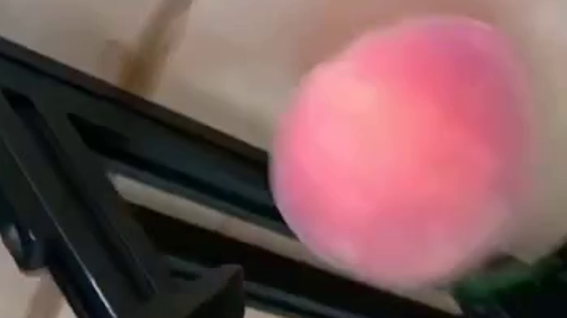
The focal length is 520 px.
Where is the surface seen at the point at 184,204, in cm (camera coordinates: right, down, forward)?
(-4.0, 1.9, 22.7)

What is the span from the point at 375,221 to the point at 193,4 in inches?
3.55

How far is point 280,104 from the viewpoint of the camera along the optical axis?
7.72 inches

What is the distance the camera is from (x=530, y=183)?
213mm

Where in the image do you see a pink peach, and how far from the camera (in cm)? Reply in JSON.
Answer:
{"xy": [401, 149], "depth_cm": 13.2}

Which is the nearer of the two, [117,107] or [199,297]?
[199,297]

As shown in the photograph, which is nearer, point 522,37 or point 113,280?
point 113,280

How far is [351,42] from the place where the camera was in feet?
0.581

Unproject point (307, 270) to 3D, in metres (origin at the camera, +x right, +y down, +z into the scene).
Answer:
(0.012, 0.053, 0.246)

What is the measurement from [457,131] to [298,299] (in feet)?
0.457

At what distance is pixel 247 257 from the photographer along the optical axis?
238 mm

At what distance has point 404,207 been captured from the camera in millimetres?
133

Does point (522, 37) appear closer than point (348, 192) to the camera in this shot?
No

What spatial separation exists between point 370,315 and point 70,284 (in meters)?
0.151

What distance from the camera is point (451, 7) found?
0.165 meters

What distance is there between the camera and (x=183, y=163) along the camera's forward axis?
20.2cm

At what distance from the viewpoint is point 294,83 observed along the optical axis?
0.622 ft

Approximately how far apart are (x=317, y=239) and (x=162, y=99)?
0.082 m
